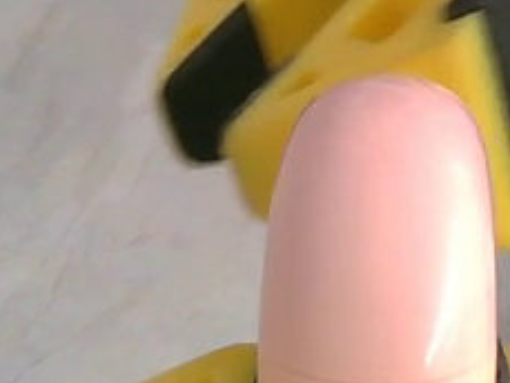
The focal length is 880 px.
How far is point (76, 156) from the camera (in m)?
0.47
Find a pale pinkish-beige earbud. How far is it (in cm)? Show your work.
Location: (379, 266)
Opposite edges: (261, 337), (495, 337)
Span in pixels = 495 - 261 = 234 px
True span ≈ 1.8 cm
Depth = focal length * true span / span in pixels = 880 * 1.8 / 234 = 6.8 cm
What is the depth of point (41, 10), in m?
0.55
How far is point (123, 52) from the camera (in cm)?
55.3
